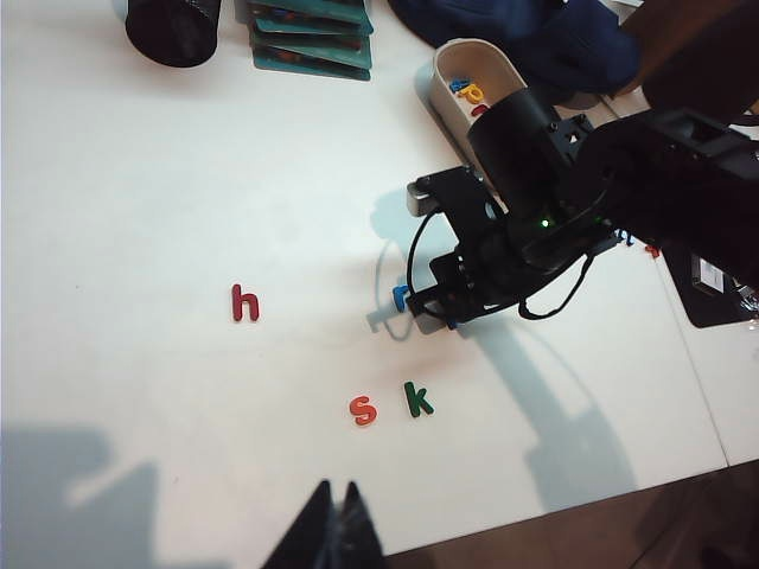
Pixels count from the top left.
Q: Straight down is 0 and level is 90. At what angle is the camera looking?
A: 30°
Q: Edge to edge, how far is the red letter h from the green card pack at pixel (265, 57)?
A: 246 mm
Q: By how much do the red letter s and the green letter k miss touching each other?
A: 32 mm
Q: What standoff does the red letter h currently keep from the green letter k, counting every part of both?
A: 143 mm
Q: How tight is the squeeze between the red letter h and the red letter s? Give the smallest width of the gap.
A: 108 mm
